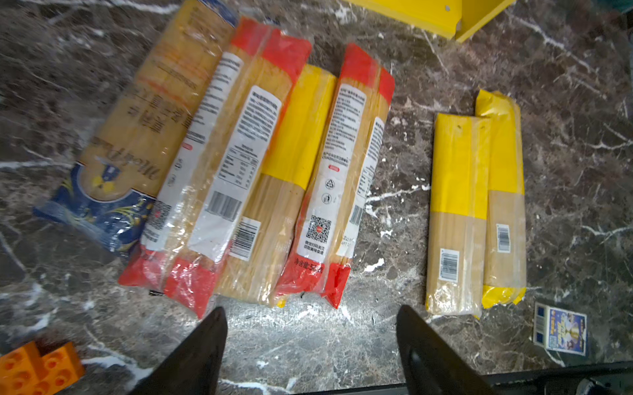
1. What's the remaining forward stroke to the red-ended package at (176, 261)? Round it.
0.09 m more.
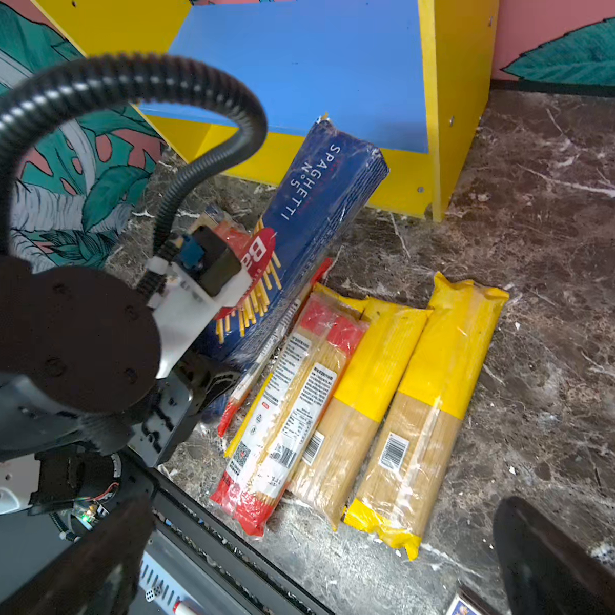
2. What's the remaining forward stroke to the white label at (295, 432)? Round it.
0.27 m more.
